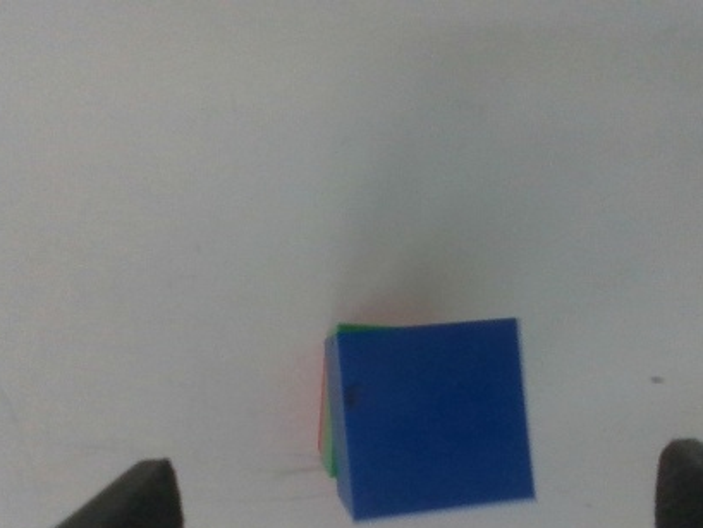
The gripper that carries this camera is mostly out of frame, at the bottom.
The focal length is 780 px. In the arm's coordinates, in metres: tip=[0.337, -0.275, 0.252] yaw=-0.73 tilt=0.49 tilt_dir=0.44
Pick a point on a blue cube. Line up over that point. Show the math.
Blue cube: pixel (434, 418)
Spot straight below the gripper: (350, 454)
Gap right in the image: about 0.023 m
Gap up in the image: about 0.009 m
Image right, in the arm's axes = (cos(yaw), sin(yaw)) = (cos(-0.73), sin(-0.73)) = (0.745, -0.667)
Image up, in the arm's axes = (-sin(yaw), cos(yaw)) = (0.667, 0.745)
Move = gap right * image right + gap up * image up = 0.023 * (0.745, -0.667) + 0.009 * (0.667, 0.745) = (0.023, -0.009) m
Goal = tip + move = (0.337, -0.275) + (0.023, -0.009) = (0.360, -0.284) m
Length of the move = sqrt(0.023^2 + (-0.009)^2) = 0.025 m
Lined up before moving (within 0.02 m)? 0.025 >= 0.02, so no
